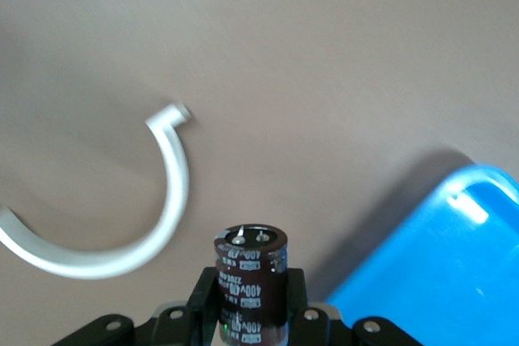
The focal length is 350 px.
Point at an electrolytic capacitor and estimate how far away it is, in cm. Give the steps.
Location: (250, 273)
Edges: (219, 290), (286, 286)
Size in pixels = √((286 − 219)² + (290 − 286)²) = 67 px
Actual size ≈ 2.7 cm
Distance from the camera = focal length × actual size ÷ size in pixels = 350 × 2.7 ÷ 67 = 14.1 cm
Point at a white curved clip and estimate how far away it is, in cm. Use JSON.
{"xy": [168, 210], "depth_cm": 27.2}
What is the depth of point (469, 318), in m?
0.34
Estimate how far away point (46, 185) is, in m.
0.28
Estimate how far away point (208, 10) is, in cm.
25.8
